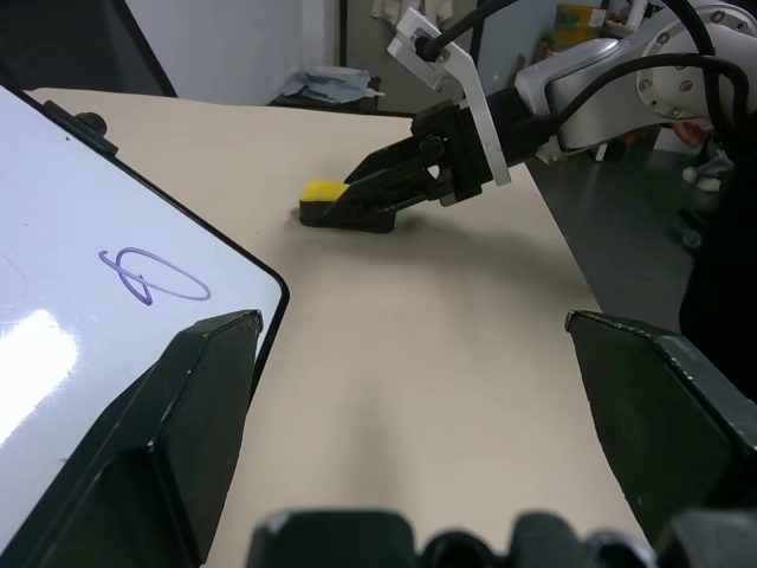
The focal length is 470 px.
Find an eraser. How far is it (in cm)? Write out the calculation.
Pixel: (325, 197)
Edges: (302, 190), (343, 192)
Size in the image = √((343 − 302)² + (192 − 190)²) = 41 px
Actual size ≈ 3.0 cm
Distance = focal length × actual size ÷ size in the image = 470 × 3.0 ÷ 41 = 34.4 cm
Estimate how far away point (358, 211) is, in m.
0.327
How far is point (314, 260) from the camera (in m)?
0.297
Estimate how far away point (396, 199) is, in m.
0.318
